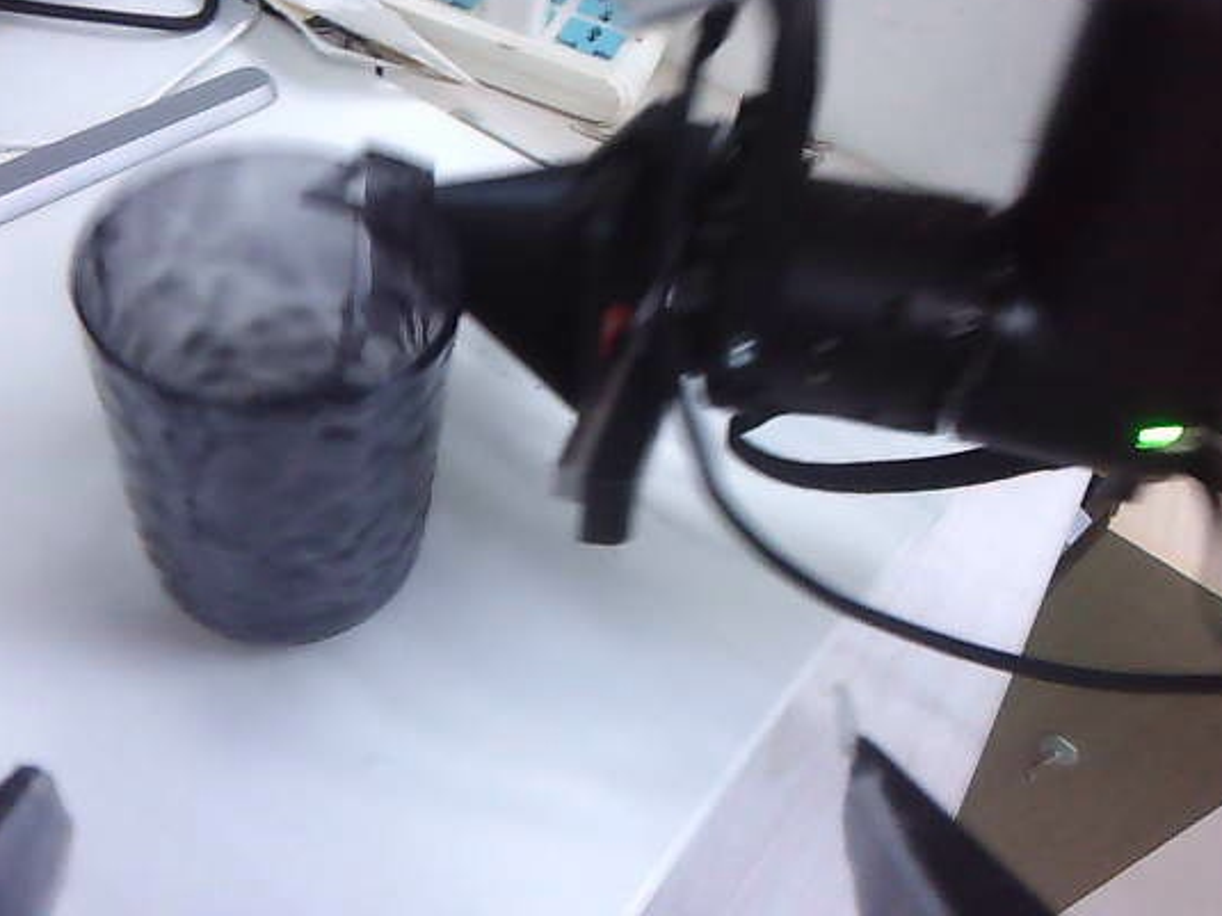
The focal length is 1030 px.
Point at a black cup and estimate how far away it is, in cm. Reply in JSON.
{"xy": [261, 426], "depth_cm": 19.7}
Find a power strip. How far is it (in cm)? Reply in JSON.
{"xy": [473, 21], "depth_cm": 57.3}
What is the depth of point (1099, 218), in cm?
19.4
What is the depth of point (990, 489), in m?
0.418
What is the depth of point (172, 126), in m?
0.409
